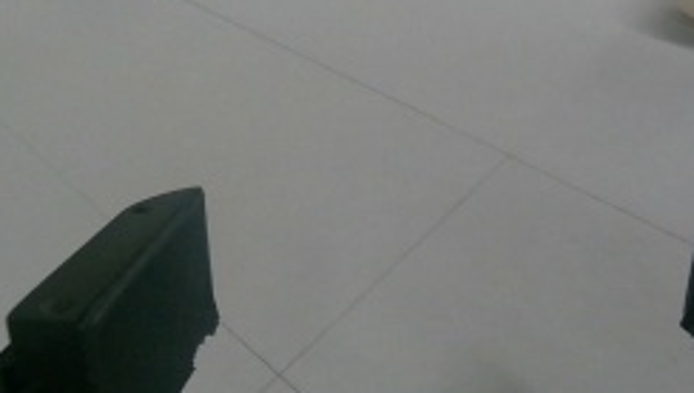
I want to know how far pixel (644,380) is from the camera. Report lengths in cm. Maybe 13.1 cm.
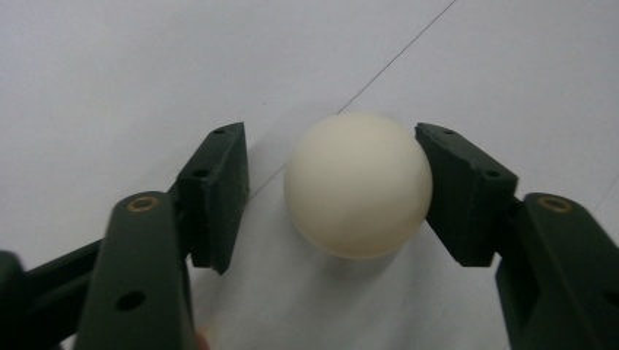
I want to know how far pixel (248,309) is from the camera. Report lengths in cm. Maybe 9.3 cm.
